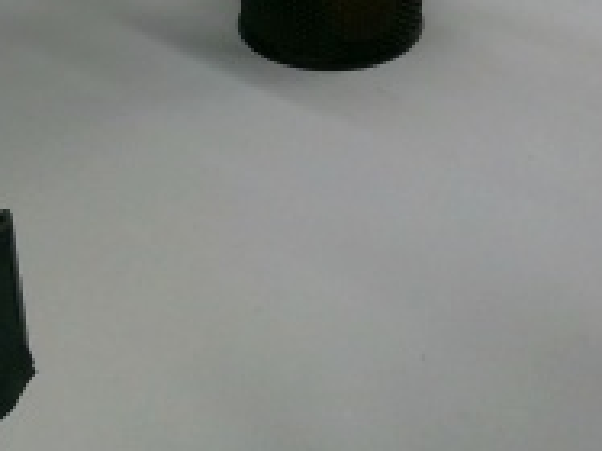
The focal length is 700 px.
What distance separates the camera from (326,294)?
0.672ft

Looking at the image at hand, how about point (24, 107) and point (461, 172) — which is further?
point (24, 107)

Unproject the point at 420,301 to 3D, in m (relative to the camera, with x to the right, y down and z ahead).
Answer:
(0.034, 0.021, 0.203)

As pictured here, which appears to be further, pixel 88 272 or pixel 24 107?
pixel 24 107

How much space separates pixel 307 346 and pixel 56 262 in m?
0.083

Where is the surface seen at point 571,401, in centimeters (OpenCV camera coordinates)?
(6.8, 4.4, 17.9)

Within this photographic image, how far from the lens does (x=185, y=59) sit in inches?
11.75

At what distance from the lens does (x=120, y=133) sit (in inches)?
10.28

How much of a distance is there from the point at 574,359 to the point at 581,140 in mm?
99

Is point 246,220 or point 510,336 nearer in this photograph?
point 510,336

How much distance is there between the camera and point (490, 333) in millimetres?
194

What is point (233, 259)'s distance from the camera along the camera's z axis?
0.215 meters

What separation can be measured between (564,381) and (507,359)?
0.049 feet

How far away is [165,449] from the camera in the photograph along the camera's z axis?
171mm

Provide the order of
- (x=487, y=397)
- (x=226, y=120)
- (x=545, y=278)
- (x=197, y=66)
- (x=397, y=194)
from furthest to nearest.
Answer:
(x=197, y=66) > (x=226, y=120) > (x=397, y=194) > (x=545, y=278) > (x=487, y=397)

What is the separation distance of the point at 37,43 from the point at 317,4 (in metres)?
0.132

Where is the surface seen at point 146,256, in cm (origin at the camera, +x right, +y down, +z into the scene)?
(-4.8, 0.9, 21.6)

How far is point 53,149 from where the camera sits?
255 mm

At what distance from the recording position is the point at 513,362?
0.187 metres

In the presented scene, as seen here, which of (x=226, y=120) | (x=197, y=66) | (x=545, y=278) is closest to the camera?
(x=545, y=278)

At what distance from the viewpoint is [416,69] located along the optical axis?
0.956 feet

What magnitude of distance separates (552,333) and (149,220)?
12.6 centimetres

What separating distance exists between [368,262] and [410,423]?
5.4 cm
